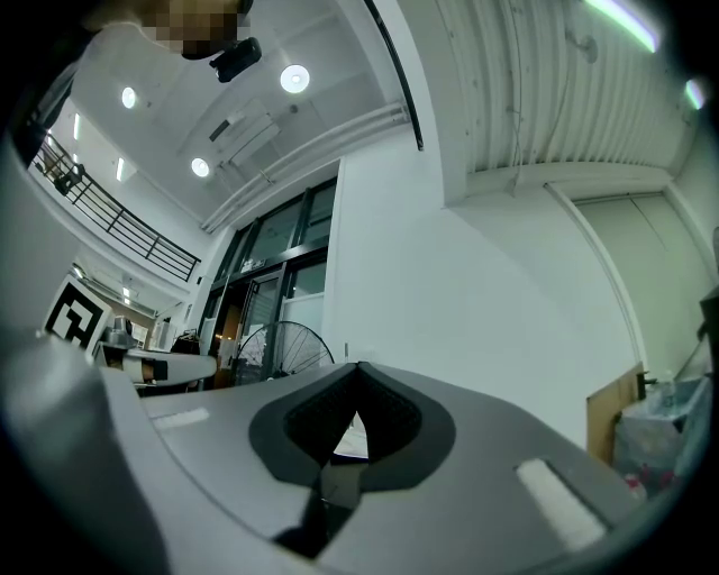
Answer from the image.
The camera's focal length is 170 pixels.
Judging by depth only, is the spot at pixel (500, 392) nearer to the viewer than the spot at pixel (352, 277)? yes
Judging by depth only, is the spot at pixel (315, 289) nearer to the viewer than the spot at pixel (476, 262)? no
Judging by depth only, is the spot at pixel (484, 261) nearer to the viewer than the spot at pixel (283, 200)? yes
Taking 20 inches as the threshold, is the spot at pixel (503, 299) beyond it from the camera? yes
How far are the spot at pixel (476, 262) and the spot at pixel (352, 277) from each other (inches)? Looks like 37.3 inches.
